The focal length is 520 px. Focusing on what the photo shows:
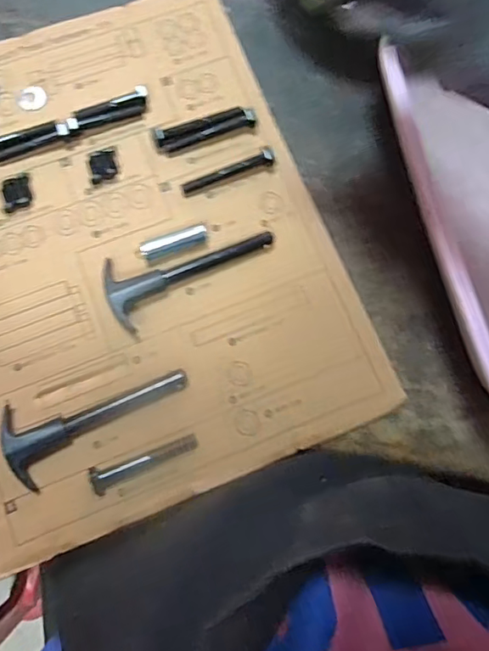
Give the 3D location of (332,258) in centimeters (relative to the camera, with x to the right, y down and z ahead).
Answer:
(6.5, -5.3, 40.1)

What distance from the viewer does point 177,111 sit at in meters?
0.395

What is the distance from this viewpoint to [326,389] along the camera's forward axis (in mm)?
396

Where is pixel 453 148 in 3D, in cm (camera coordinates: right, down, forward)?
(16.6, -14.3, 42.4)

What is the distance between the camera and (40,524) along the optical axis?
358mm

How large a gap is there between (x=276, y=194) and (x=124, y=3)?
0.212 meters

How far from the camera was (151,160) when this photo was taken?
0.389 metres

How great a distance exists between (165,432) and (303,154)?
0.794 ft

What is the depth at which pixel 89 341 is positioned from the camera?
37.4 cm

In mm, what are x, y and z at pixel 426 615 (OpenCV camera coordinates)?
(65, 105, 224)

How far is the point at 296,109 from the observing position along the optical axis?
1.371 ft

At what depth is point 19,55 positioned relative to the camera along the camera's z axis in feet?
1.229

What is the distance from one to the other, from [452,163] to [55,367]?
349 mm

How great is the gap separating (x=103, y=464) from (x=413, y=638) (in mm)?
217

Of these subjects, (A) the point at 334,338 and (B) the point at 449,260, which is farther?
(A) the point at 334,338

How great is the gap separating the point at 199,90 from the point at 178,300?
175 mm

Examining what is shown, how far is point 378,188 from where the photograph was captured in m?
0.418

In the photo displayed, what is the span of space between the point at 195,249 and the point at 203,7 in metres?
0.210

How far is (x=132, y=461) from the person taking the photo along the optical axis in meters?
0.371
